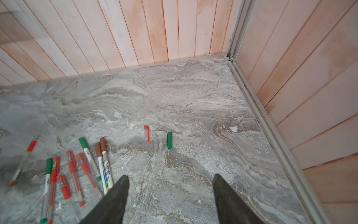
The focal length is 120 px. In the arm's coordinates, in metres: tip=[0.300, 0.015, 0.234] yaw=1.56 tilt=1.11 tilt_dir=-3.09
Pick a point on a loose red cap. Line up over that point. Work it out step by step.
Loose red cap: pixel (147, 133)
Where the gripper would land: (181, 199)
Gap right in the picture ≈ -0.092 m
Gap up in the picture ≈ 0.153 m
Picture right, in the arm's axes = (cos(yaw), sin(yaw)) = (cos(1.56), sin(1.56)) = (0.011, 1.000)
Picture up, in the arm's axes = (-sin(yaw), cos(yaw)) = (-1.000, 0.011)
Move = gap right · picture right + gap up · picture up = -0.092 · (0.011, 1.000) + 0.153 · (-1.000, 0.011) = (-0.154, -0.090) m
New position = tip + move = (0.300, 0.015) + (-0.154, -0.090) = (0.146, -0.075) m
Distance to move = √((-0.154)² + (-0.090)²) = 0.178 m
Already lined up (within 0.02 m)? 0.178 ≥ 0.02, so no
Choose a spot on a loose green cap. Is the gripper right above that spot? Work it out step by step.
Loose green cap: pixel (169, 140)
Where the gripper would land: (181, 199)
Gap right in the picture ≈ -0.025 m
Gap up in the picture ≈ 0.126 m
Picture right, in the arm's axes = (cos(yaw), sin(yaw)) = (cos(1.56), sin(1.56)) = (0.011, 1.000)
Picture up, in the arm's axes = (-sin(yaw), cos(yaw)) = (-1.000, 0.011)
Move = gap right · picture right + gap up · picture up = -0.025 · (0.011, 1.000) + 0.126 · (-1.000, 0.011) = (-0.126, -0.024) m
New position = tip + move = (0.300, 0.015) + (-0.126, -0.024) = (0.174, -0.009) m
Distance to move = √((-0.126)² + (-0.024)²) = 0.128 m
Lined up (within 0.02 m)? 0.128 ≥ 0.02, so no
